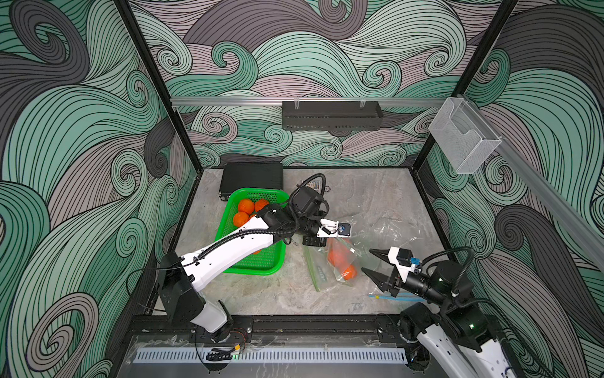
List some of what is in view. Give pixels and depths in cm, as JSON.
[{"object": "orange fruit taken out", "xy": [247, 206], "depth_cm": 97.9}, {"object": "black base rail", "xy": [332, 329], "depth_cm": 76.1}, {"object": "black hard case", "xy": [234, 176], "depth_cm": 112.2}, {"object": "white slotted cable duct", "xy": [144, 357], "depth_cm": 70.4}]
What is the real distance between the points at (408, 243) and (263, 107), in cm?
84.6
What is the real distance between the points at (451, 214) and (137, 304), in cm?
128.9
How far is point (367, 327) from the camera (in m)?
0.773
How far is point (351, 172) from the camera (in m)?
1.229
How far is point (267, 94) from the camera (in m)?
0.972
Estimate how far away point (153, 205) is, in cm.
89.4
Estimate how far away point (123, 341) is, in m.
0.730
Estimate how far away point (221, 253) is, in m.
0.450
